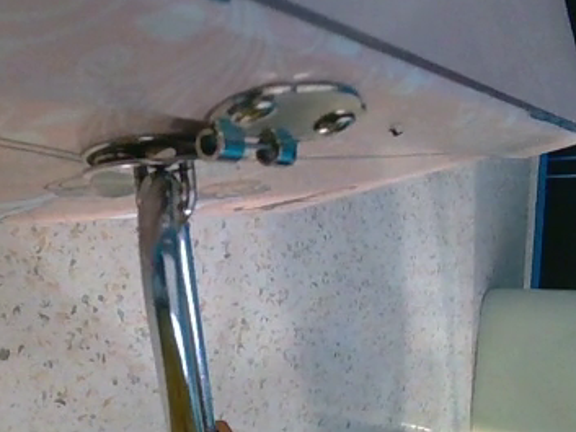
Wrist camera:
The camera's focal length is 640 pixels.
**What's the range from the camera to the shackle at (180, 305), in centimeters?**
The camera is 7.3 centimetres from the shackle at (180, 305).

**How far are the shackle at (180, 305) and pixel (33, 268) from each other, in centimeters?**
Approximately 10.9 centimetres.

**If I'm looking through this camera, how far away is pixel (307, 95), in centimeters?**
It's roughly 6.5 centimetres from the lens.

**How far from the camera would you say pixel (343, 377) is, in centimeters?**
31.3 centimetres or so.

